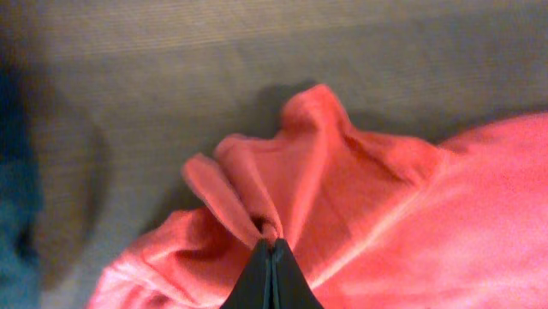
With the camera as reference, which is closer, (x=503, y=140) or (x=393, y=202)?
(x=393, y=202)

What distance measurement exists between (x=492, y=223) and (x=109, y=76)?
0.323 metres

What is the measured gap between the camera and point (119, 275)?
0.617 ft

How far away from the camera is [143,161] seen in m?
0.214

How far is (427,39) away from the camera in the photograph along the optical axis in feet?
0.754

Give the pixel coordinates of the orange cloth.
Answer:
(273,231)

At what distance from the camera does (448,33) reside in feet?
0.757

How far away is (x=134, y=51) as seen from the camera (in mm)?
219

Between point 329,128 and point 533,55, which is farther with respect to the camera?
point 533,55

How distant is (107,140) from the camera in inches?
8.42

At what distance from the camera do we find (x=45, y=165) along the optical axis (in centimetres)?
21.1

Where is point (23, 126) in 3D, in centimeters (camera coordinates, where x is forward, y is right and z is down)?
(20.7, -19.0, -2.1)

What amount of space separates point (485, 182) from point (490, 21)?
13.6cm

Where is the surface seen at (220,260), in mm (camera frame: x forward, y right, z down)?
(185, -37, 70)

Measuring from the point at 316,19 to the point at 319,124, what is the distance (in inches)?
3.65

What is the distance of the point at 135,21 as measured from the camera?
22.0 cm

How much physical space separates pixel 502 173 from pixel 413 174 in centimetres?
8.3
